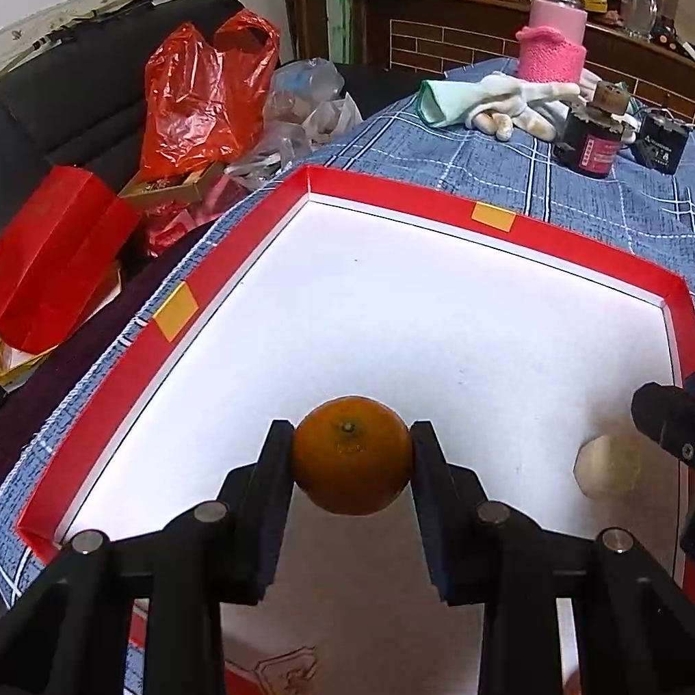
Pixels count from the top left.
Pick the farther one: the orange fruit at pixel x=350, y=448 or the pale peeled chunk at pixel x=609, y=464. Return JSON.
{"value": "pale peeled chunk"}
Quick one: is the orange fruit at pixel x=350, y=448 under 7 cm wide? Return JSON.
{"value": true}
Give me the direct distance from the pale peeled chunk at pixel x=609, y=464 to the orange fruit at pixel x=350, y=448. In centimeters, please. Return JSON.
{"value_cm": 11.5}
